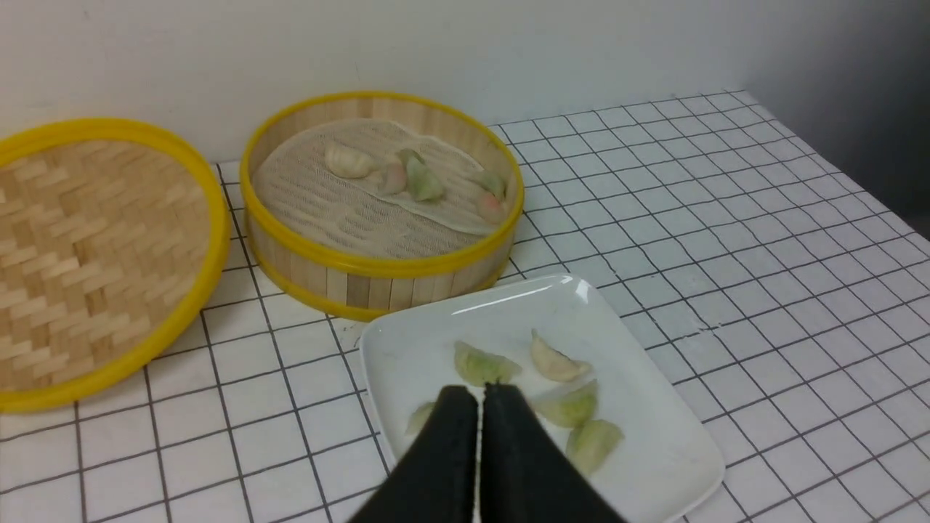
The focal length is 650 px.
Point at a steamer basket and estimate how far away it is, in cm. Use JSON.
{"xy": [353, 285], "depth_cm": 53.2}
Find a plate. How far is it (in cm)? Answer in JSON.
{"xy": [660, 474], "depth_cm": 49.7}
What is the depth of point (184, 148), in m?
0.551
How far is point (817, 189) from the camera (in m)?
0.829
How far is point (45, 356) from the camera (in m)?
0.478
